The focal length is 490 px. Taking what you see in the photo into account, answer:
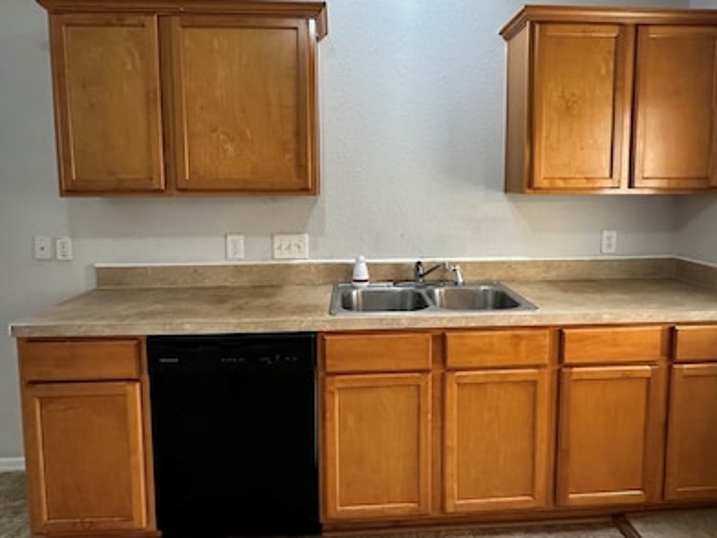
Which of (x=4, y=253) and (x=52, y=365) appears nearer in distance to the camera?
(x=52, y=365)

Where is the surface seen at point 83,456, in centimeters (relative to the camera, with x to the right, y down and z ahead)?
(-103, 69, 197)

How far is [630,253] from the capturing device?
252cm

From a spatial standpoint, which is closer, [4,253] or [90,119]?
[90,119]

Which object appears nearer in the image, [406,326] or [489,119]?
[406,326]

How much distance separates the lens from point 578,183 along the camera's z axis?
2141 mm

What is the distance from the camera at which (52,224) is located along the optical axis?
2445mm

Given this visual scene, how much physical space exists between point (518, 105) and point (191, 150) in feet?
4.92

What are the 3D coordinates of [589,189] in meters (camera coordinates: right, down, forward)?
(1.06, -0.37, 2.15)

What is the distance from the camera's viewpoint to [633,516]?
2.12 m

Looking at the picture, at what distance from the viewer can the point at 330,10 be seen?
228cm

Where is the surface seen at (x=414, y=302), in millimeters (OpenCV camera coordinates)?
(281, 149, 2393)

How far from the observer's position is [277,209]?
246cm

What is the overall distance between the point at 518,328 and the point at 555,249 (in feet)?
2.56

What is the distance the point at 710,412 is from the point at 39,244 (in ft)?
10.2

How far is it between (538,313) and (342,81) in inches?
56.4

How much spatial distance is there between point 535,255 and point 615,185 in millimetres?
540

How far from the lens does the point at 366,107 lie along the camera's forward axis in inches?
93.8

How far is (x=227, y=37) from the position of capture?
201cm

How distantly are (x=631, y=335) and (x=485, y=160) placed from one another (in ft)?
3.48

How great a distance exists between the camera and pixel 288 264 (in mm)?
2481
